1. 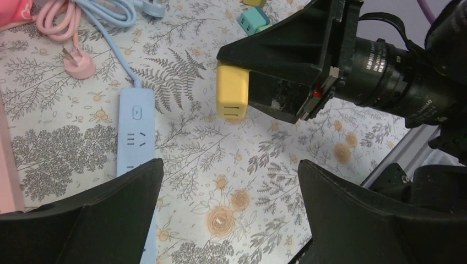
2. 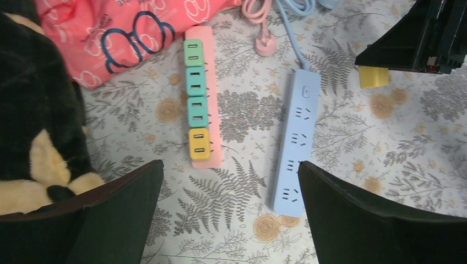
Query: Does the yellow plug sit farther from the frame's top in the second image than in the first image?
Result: yes
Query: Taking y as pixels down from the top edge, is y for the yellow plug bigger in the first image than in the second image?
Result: no
